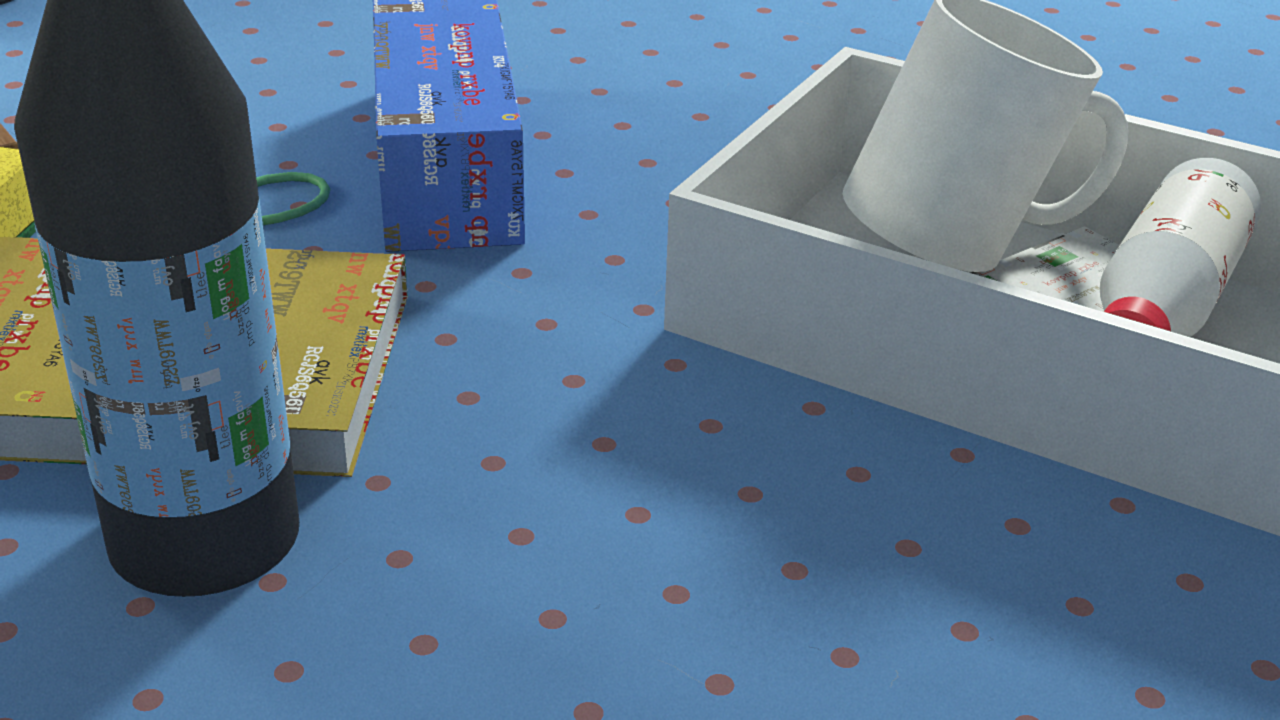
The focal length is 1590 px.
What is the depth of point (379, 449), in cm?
69.0
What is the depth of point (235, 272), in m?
0.550
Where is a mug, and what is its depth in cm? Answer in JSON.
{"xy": [978, 135], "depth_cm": 71.7}
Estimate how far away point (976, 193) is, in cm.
73.1
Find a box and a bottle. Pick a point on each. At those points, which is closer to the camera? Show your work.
Box: pixel (446, 126), depth: about 80.0 cm
Bottle: pixel (1183, 247), depth: about 70.0 cm
Depths: 70.0 < 80.0
Closer: bottle
